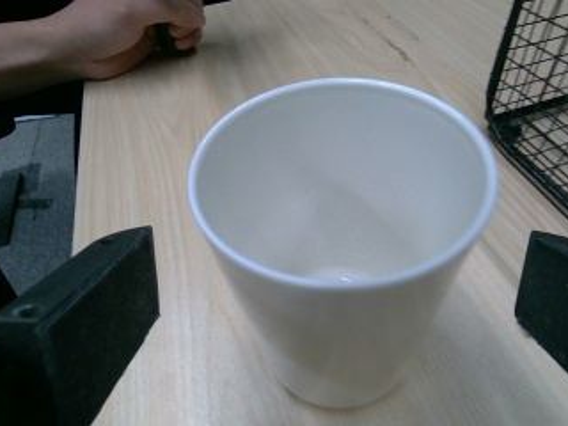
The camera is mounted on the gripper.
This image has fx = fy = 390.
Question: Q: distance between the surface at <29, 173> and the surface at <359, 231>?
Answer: ~150.7 centimeters

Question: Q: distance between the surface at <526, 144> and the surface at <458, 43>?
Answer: ~14.0 centimeters

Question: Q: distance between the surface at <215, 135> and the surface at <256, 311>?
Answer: ~4.8 centimeters

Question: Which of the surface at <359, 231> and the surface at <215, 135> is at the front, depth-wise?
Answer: The surface at <215, 135>

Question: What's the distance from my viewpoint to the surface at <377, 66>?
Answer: ~31.3 centimeters

